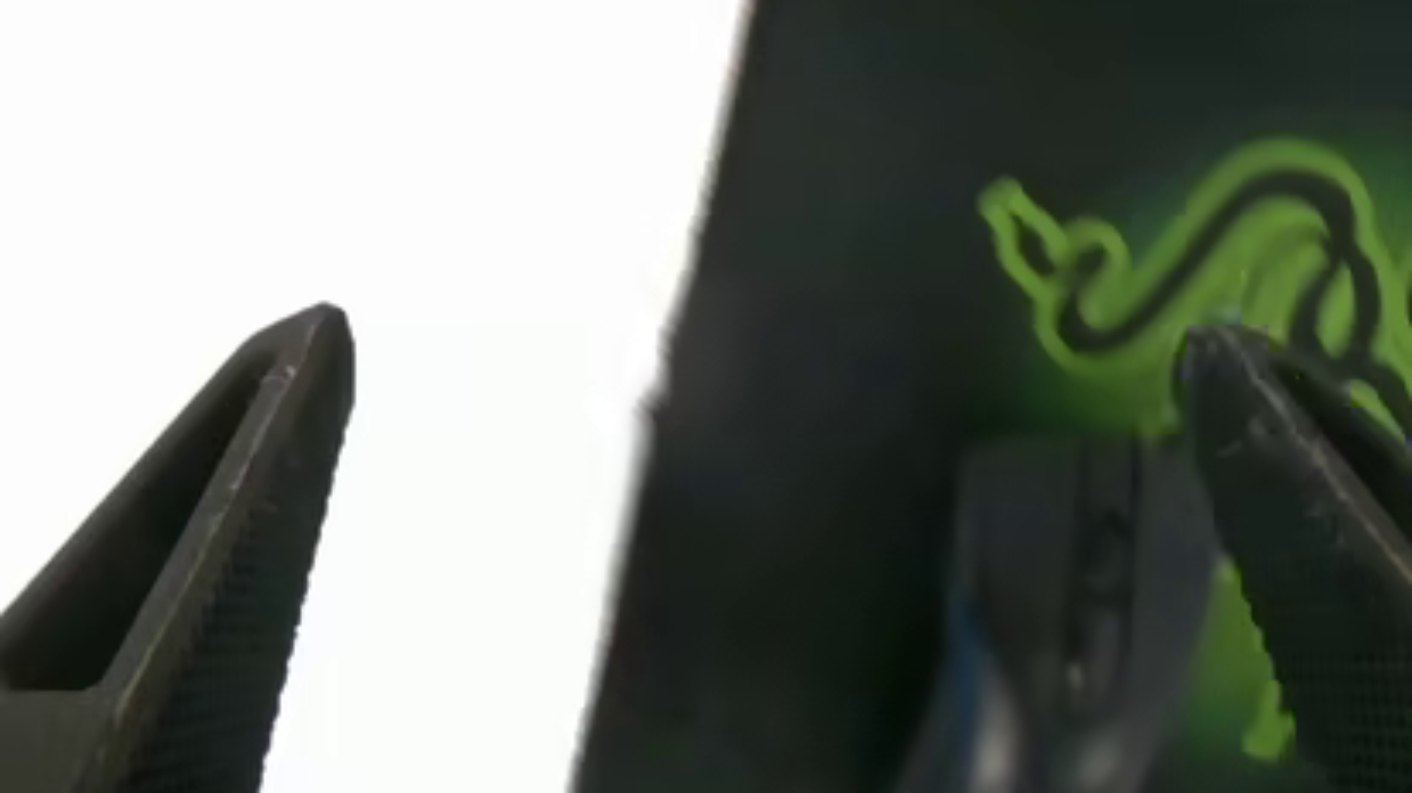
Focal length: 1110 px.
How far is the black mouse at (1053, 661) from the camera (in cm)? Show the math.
Physical size ≈ 4.7 cm
Endpoints: (945, 640), (1179, 687)
Size in the image = √((1179 - 945)² + (687 - 640)²) = 239 px
Depth = focal length · physical size / size in the image = 1110 · 4.7 / 239 = 21.8 cm
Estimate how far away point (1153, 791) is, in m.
0.262
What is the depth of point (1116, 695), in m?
0.214
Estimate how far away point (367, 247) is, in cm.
21.3
